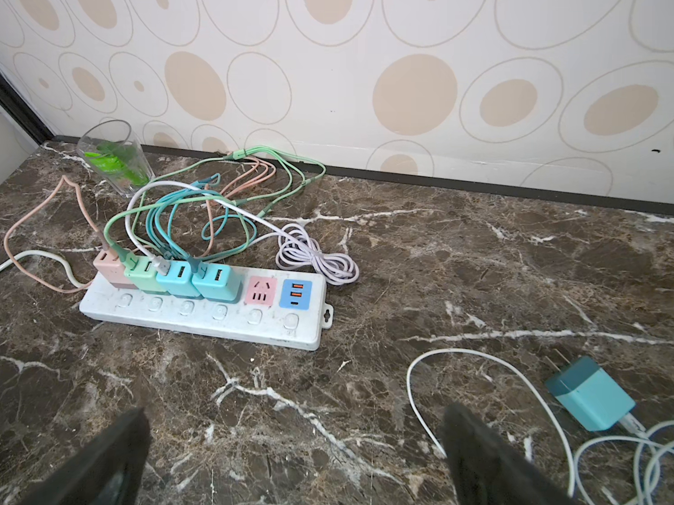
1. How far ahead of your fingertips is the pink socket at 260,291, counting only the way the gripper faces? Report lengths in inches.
About 9.1 in along the axis.
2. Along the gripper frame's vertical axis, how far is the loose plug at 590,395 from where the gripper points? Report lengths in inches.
It's 5.3 in down in the gripper's frame.
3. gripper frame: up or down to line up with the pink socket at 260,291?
It's down.
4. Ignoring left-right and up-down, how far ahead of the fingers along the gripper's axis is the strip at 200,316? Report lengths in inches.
Estimated 8.4 in.
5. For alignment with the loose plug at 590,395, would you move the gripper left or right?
Should be right.
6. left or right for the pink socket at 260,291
Left, I think.
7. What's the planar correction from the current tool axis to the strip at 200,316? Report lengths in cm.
Go 10.9 cm to the left and 12.9 cm down.
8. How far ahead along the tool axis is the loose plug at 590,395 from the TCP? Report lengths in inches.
4.8 in ahead.
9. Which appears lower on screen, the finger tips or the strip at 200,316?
The finger tips are lower in the photo.
